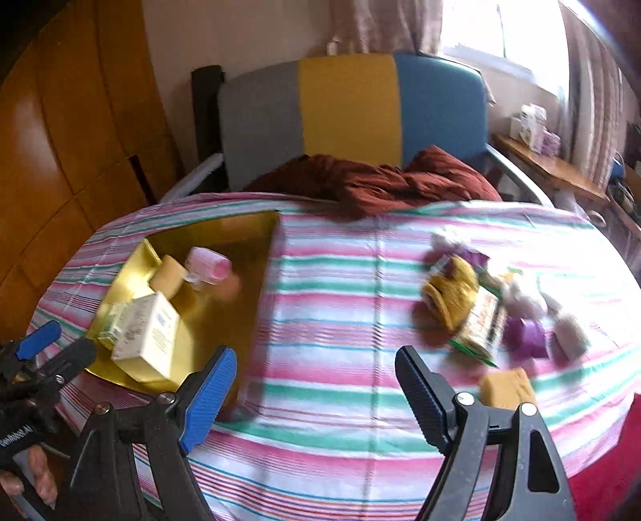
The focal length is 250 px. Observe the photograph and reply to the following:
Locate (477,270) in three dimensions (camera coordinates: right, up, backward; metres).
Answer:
(0.217, 0.013, -0.277)

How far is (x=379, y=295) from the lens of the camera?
11.31 inches

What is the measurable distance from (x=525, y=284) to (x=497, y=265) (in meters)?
0.060

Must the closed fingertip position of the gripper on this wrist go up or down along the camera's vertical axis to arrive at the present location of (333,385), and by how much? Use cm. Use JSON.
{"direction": "down", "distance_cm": 6.3}

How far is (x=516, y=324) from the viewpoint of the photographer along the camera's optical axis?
0.696 feet

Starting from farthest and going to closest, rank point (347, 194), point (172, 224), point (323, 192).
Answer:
point (172, 224), point (323, 192), point (347, 194)

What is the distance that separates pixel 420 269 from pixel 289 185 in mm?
321

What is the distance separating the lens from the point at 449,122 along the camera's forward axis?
69.4 centimetres

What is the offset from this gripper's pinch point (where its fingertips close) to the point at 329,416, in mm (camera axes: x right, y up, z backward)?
(13, -85, -67)

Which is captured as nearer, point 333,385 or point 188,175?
point 333,385

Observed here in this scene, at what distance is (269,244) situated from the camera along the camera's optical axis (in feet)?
1.240

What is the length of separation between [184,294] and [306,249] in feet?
0.639

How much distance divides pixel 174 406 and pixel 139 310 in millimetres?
236

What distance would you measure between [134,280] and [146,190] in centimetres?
102.7

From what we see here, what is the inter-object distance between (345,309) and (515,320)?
212 mm

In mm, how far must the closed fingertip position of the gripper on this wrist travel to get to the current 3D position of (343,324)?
140

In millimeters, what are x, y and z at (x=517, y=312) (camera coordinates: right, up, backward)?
(250, -40, -226)

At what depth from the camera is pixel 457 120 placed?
2.230 feet

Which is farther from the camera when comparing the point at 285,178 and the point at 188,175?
the point at 188,175

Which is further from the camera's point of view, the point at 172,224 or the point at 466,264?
the point at 172,224

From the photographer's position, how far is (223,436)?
189mm

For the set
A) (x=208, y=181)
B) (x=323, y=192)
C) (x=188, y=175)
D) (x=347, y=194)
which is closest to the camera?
(x=347, y=194)

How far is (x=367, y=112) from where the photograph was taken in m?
0.749

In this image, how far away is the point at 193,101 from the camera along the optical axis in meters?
0.878

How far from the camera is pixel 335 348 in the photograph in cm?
24.6

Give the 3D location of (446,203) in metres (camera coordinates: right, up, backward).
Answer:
(0.245, 0.142, -0.396)

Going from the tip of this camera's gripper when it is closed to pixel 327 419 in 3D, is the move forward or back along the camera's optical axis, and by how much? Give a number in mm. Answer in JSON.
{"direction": "forward", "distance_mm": 66}
